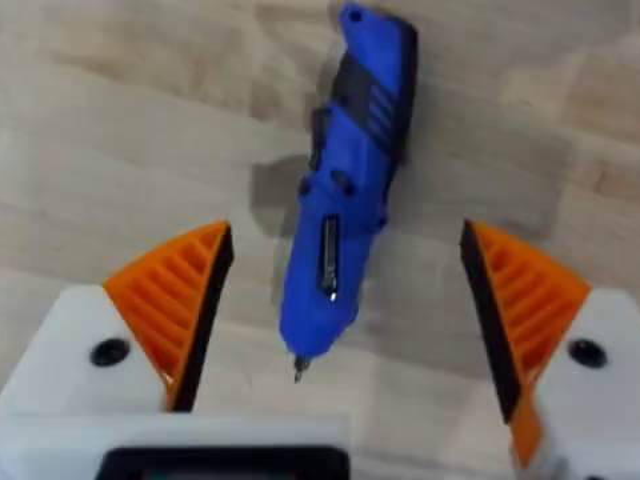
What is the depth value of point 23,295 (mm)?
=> Looks like 346 mm.
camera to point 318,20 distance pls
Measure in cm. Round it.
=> Point 318,20 sits about 29 cm away.
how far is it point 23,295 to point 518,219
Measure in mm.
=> My estimate is 342 mm.
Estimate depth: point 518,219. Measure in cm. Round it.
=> Maybe 32 cm.
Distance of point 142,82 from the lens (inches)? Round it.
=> Somewhere near 12 in.
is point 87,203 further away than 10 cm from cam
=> yes
